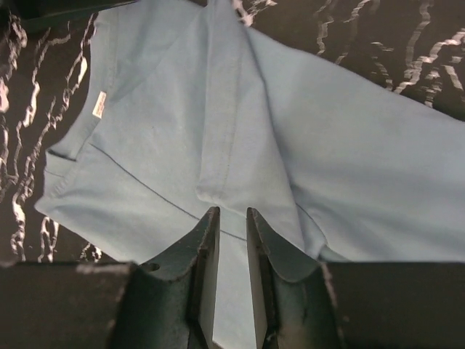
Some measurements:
In the gripper's forward direction, the gap from the tips to the cloth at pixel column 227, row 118 measures 11.5 cm.
The approach depth from the fingertips to the white label is about 15.9 cm.
To be in line with the white label, the fingertips should slide 13.7 cm to the left.
The sideways correction needed to align the end effector with the cloth is 0.5 cm to the left.
